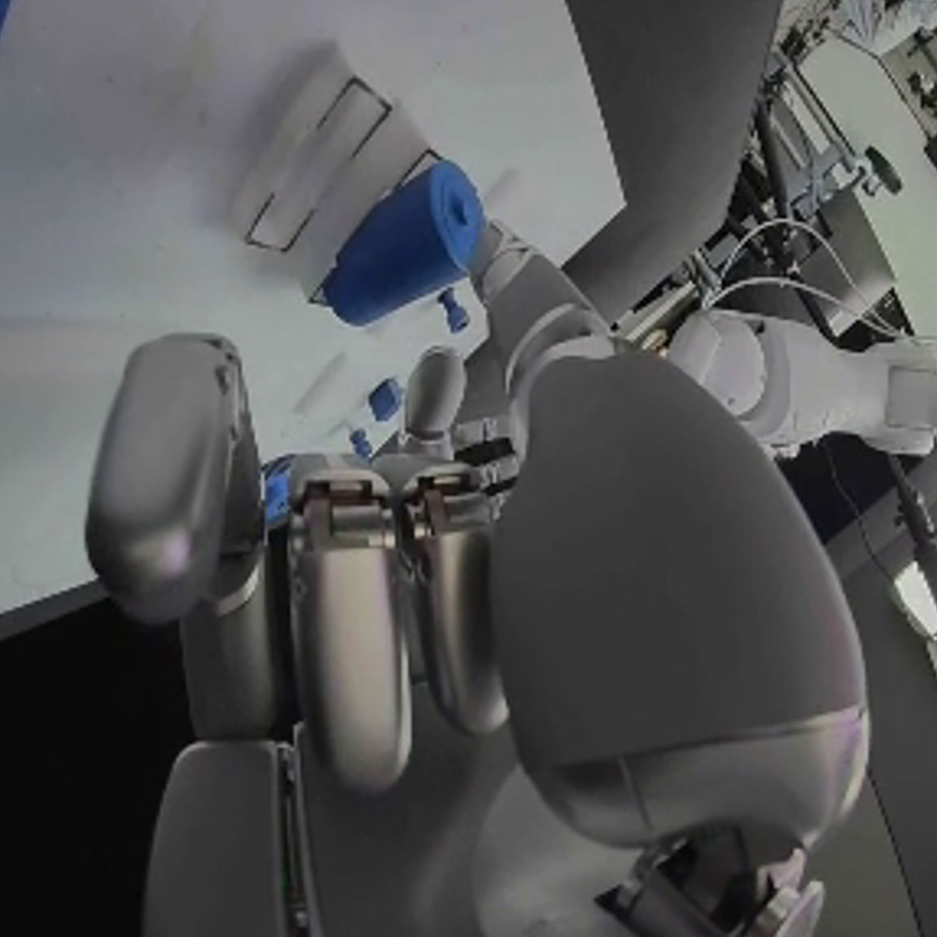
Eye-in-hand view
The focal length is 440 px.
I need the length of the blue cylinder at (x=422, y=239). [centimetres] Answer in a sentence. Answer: The longest measurement of the blue cylinder at (x=422, y=239) is around 7 centimetres.
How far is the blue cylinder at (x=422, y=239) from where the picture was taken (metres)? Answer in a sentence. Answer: The z-distance from the camera to the blue cylinder at (x=422, y=239) is 0.13 metres.
